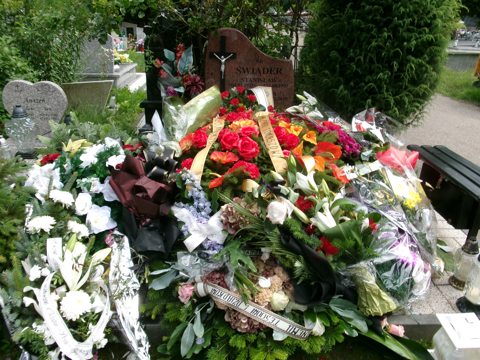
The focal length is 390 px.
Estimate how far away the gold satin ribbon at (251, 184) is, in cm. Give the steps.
Opposite edges: (241, 185), (259, 185)
True size ≈ 9.0 cm
Apparent size = 259 - 241 = 18 px
Depth = focal length × true size / apparent size = 390 × 9.0 / 18 = 195.0 cm
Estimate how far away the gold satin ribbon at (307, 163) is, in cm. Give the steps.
Opposite edges: (305, 155), (313, 170)
True size ≈ 9.0 cm
Apparent size = √((313 - 305)² + (170 - 155)²) = 17 px
Depth = focal length × true size / apparent size = 390 × 9.0 / 17 = 206.5 cm
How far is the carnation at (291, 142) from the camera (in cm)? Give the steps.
Opposite edges: (282, 141), (299, 141)
True size ≈ 9.7 cm
Apparent size = 299 - 282 = 17 px
Depth = focal length × true size / apparent size = 390 × 9.7 / 17 = 222.5 cm
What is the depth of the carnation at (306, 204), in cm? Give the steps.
Opposite edges: (298, 198), (310, 208)
True size ≈ 7.6 cm
Apparent size = √((310 - 298)² + (208 - 198)²) = 16 px
Depth = focal length × true size / apparent size = 390 × 7.6 / 16 = 185.2 cm
